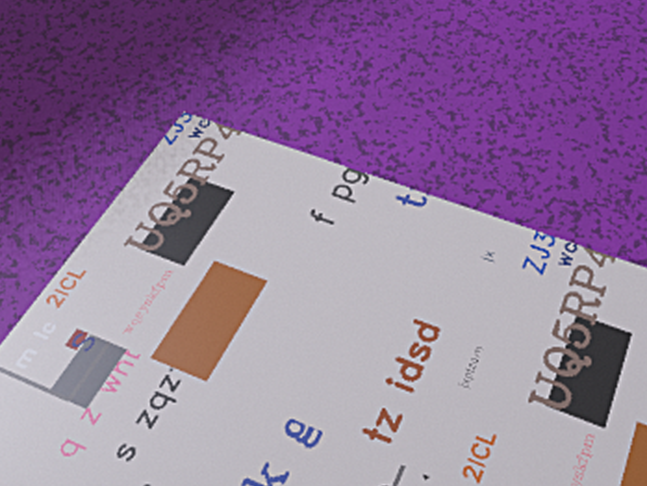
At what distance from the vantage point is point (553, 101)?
12.47 inches

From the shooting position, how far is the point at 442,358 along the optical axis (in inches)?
10.28

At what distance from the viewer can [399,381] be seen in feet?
0.85

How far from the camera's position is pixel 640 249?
0.28 m

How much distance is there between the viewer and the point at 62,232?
0.986ft
